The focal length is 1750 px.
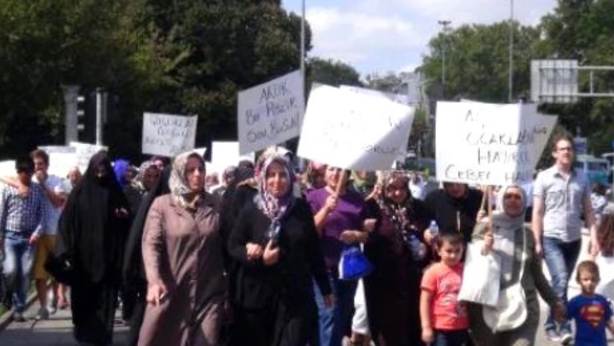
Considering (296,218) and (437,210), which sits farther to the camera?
(437,210)

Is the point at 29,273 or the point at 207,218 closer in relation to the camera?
the point at 207,218

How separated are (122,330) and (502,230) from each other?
6.43 meters

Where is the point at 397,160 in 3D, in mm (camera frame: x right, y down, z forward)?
(645, -91, 12438)

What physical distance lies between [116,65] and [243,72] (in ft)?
77.0

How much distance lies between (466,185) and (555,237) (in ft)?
6.50

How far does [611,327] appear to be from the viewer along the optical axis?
1466cm

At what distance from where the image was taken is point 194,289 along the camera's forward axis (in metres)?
10.8

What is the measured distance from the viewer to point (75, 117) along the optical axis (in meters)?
28.7

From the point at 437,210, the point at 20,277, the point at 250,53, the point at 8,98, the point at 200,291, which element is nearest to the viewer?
the point at 200,291

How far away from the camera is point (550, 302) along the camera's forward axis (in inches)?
451

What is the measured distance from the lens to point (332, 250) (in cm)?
1239

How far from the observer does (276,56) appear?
74.1 m

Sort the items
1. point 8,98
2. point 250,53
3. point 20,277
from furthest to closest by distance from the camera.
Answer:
1. point 250,53
2. point 8,98
3. point 20,277

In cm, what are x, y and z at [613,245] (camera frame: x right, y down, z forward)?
(279, 66, 1592)

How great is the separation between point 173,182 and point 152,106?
171 feet

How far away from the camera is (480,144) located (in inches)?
483

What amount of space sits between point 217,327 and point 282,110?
354 cm

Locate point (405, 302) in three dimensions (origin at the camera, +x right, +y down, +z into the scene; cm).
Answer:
(71, 93, 1262)

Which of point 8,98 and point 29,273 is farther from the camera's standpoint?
point 8,98

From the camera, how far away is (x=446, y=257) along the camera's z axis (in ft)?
37.9

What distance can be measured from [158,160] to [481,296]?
6701 mm

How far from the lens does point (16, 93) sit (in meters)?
44.1
